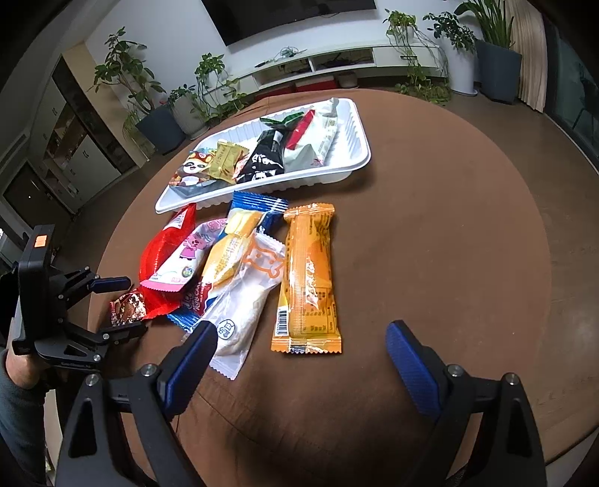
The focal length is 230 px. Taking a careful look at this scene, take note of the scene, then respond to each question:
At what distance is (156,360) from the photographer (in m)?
0.184

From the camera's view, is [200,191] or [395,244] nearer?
[395,244]

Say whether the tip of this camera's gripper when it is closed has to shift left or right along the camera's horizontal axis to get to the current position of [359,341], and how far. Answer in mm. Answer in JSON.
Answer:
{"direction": "right", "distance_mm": 39}

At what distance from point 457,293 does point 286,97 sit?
20.92 inches

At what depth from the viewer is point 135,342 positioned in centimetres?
20.5

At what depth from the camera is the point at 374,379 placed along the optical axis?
13.0 cm

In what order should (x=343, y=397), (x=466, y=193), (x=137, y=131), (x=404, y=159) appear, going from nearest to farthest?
1. (x=343, y=397)
2. (x=466, y=193)
3. (x=404, y=159)
4. (x=137, y=131)

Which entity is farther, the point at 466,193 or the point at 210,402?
the point at 466,193

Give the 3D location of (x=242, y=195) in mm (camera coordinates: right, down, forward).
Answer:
(-59, -66, 222)

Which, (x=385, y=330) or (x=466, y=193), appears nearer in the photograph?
(x=385, y=330)

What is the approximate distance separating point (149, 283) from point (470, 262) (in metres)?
0.266

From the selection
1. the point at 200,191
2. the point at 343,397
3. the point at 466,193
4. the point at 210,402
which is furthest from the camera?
the point at 200,191

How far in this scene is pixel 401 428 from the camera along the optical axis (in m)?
0.106

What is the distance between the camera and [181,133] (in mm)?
2100

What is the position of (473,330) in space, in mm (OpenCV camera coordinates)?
(121, 49, 121)

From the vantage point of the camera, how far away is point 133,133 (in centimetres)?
209.7

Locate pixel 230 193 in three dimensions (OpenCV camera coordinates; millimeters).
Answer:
(-78, -75, 240)

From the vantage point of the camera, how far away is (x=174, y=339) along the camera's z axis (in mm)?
192

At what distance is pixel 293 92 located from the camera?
1.779 m

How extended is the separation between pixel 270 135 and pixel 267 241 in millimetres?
168

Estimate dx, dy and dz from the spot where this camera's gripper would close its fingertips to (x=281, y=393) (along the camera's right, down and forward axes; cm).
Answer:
(-1.5, 5.7, 1.3)

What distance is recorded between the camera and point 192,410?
5.82 inches

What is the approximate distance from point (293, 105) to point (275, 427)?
0.536 metres

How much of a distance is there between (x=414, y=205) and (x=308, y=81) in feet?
7.221

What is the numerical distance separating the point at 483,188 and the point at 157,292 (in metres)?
0.330

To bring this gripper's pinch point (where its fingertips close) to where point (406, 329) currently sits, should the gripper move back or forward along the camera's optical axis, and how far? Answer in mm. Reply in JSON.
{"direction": "back", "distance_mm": 29}

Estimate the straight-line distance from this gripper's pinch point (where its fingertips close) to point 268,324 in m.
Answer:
0.054
